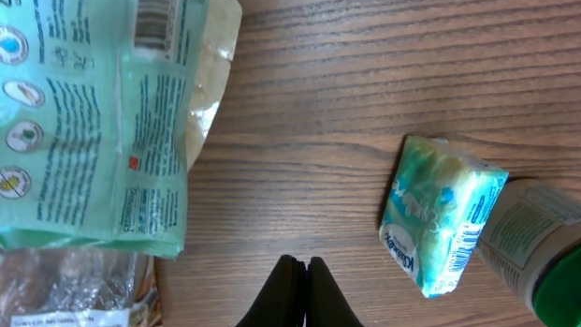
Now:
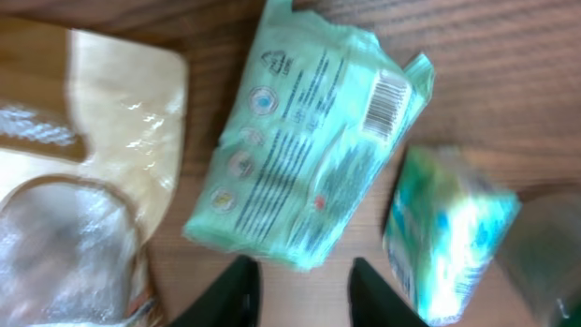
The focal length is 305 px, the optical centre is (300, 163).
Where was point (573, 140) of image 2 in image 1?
[532, 134]
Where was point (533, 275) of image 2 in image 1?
[514, 248]
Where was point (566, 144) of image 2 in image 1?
[527, 138]
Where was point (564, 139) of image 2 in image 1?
[525, 133]
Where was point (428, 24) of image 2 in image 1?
[426, 28]
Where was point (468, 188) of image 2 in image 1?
[471, 164]
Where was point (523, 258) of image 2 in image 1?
[503, 234]
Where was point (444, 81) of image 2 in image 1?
[437, 79]
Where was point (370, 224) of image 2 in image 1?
[367, 214]
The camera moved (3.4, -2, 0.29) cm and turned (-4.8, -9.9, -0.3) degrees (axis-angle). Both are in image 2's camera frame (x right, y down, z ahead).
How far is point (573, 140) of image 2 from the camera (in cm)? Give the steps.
In image 1: (532, 134)
Lens distortion: small
With the camera's turn undone = (532, 134) rotated by (4.8, 9.9, 0.3) degrees = (633, 102)
Shift in x = 633 - 573 = 60 px
Pixels from centre = 633 - 300 = 333 px
Depth = (focal length * move right - pixels from centre * move ahead) / shift = (305 * 3.4 - 333 * 0.29) / 60 = (1037 - 96.57) / 60 = 940.43 / 60 = 15.7 cm
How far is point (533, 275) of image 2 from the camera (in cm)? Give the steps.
In image 1: (514, 248)
Lens distortion: small
With the camera's turn undone = (514, 248) rotated by (4.8, 9.9, 0.3) degrees = (598, 233)
Shift in x = 598 - 533 = 65 px
Pixels from centre = 598 - 300 = 298 px
Depth = (focal length * move right - pixels from centre * move ahead) / shift = (305 * 3.4 - 298 * 0.29) / 65 = (1037 - 86.42) / 65 = 950.58 / 65 = 14.6 cm
